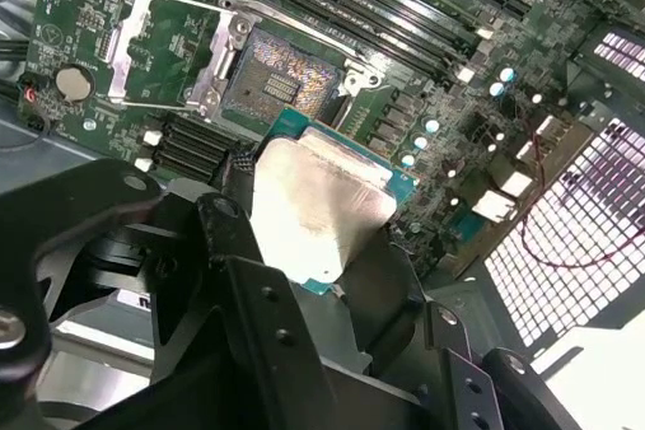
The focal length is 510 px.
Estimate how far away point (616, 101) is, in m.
0.271
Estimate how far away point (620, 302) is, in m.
0.223
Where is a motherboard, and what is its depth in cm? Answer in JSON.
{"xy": [426, 47], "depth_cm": 28.4}
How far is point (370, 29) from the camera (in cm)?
28.0
